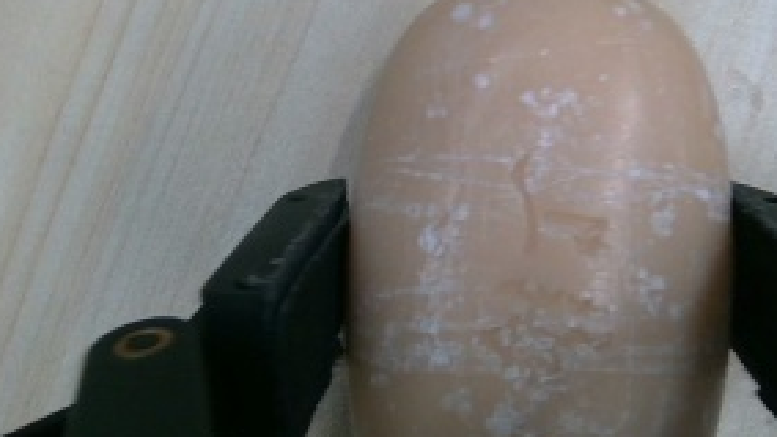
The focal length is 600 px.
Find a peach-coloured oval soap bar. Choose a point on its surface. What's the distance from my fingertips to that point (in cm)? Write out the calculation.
Where the fingertips would meet: at (526, 224), depth: about 11.4 cm
Peach-coloured oval soap bar: at (539, 254), depth: about 7.2 cm
Forward = object depth - fingertip depth = 7.2 - 11.4 = -4.2 cm
Right of the fingertips: about -0.2 cm
Down from the fingertips: about 0.1 cm
Straight-line distance = sqrt(forward^2 + right^2 + down^2) = sqrt((-4.2)^2 + (-0.2)^2 + 0.1^2) = 4.2 cm
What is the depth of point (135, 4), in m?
0.113
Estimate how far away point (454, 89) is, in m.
0.079
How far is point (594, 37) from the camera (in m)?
0.080
